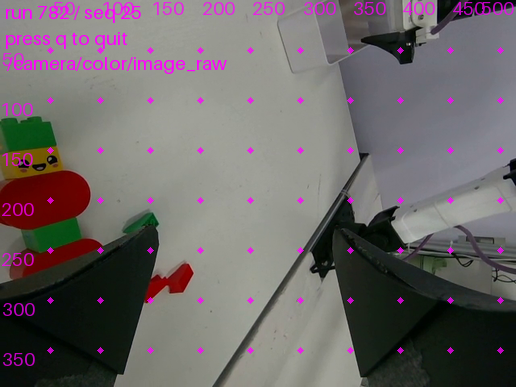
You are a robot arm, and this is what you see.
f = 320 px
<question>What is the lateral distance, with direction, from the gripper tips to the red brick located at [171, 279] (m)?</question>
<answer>left: 0.092</answer>
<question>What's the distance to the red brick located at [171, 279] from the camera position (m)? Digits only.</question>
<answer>0.357</answer>
